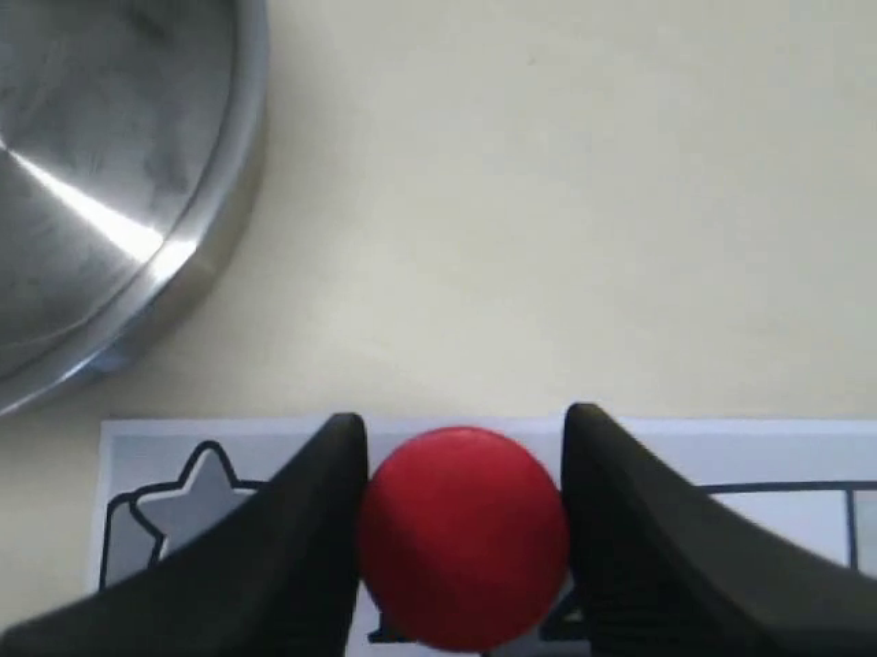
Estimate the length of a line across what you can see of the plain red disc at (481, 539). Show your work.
Real size ≈ 3.1 cm
Edges: (358, 539), (567, 539)
Size in the image = 567 - 358 = 209 px
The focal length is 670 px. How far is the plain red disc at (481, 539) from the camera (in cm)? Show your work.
Depth = focal length × real size / size in the image = 670 × 3.1 / 209 = 9.9 cm
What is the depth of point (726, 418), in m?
0.18
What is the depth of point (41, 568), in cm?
17.9
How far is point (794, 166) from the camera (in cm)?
19.5
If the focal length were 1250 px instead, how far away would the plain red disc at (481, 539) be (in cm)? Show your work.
Depth = focal length × real size / size in the image = 1250 × 3.1 / 209 = 18.5 cm
